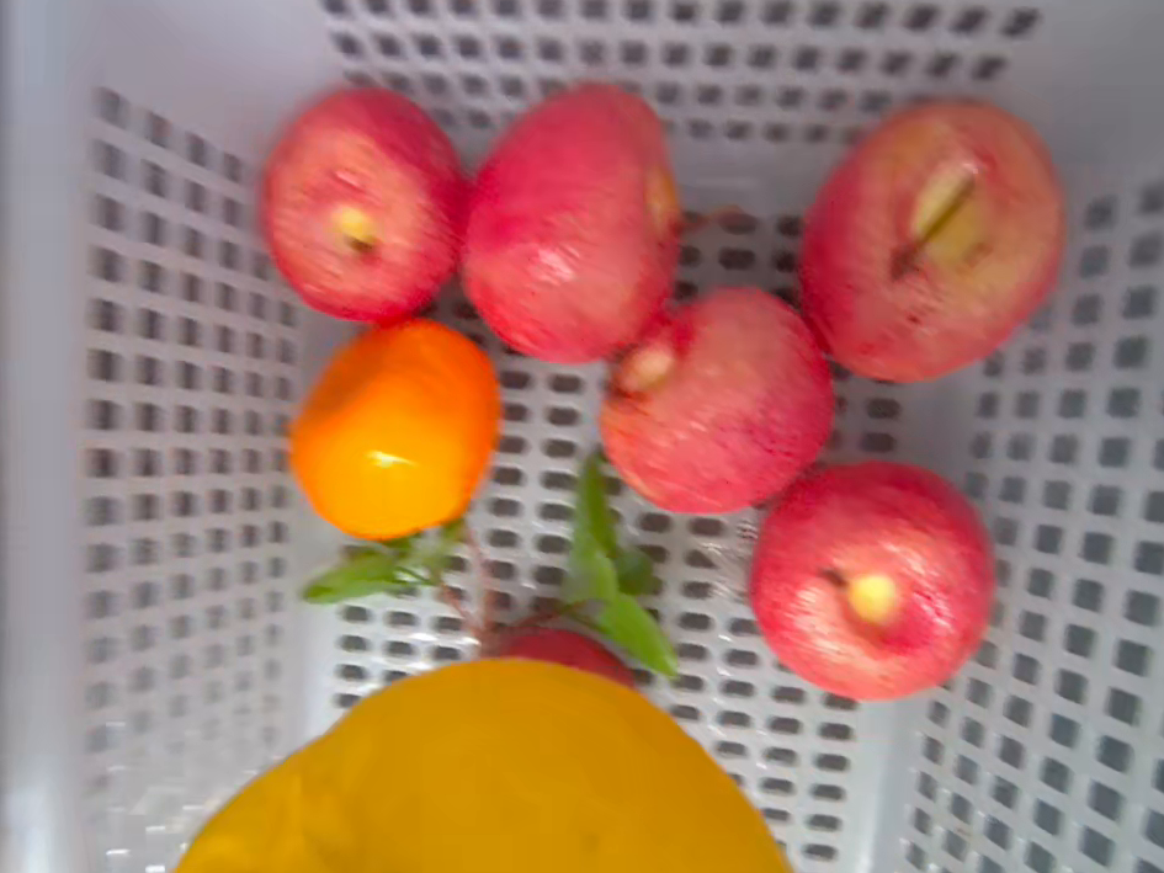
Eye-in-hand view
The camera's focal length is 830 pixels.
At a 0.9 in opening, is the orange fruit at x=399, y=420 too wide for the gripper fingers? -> yes
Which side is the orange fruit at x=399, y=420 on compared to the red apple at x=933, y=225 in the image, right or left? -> left
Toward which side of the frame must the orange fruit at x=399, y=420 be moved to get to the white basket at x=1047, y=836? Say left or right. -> right
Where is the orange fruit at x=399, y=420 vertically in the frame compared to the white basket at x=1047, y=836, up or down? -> up
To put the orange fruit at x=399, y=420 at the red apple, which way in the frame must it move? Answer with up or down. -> up
